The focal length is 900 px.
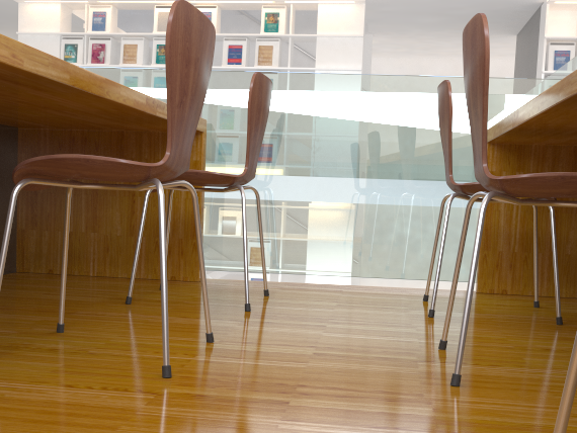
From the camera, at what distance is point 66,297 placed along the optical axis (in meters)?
2.72

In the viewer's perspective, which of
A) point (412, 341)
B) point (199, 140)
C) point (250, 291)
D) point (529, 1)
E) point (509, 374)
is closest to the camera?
point (509, 374)

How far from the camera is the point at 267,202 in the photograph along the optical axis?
136 inches

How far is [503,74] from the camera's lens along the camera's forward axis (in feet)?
43.1

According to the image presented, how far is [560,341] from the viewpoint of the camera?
7.53ft

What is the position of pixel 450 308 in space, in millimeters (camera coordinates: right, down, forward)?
(370, 210, 2064)

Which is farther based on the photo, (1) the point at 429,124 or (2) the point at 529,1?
(2) the point at 529,1

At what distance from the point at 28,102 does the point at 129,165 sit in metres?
0.81

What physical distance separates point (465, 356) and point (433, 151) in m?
1.54

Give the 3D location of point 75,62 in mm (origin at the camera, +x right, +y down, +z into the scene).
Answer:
(-2260, -1633, 9539)

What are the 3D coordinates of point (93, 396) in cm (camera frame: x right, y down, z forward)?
(-32, 30, 146)

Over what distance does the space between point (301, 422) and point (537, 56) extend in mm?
8753

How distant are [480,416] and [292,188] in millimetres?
2073

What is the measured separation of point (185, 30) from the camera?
1689 millimetres

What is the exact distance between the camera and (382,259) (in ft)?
11.3

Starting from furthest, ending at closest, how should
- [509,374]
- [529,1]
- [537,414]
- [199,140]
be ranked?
[529,1]
[199,140]
[509,374]
[537,414]

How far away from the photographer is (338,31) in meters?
9.25

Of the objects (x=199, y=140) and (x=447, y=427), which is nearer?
(x=447, y=427)

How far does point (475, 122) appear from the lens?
1.82m

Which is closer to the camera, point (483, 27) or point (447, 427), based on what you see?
point (447, 427)

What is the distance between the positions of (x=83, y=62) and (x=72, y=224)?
258 inches

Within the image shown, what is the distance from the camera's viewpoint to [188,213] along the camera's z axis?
3.34 meters

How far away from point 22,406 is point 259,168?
7.12ft
